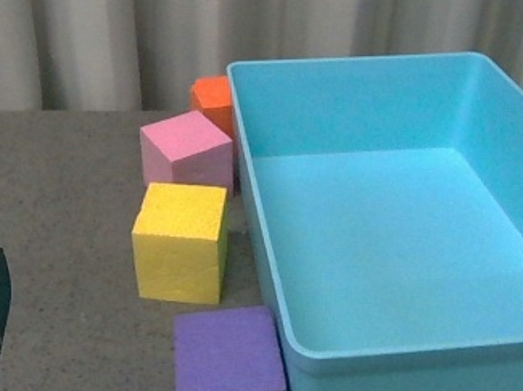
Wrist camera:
measured fingertip distance to the purple cube at (x=229, y=370) ... 10.4 inches
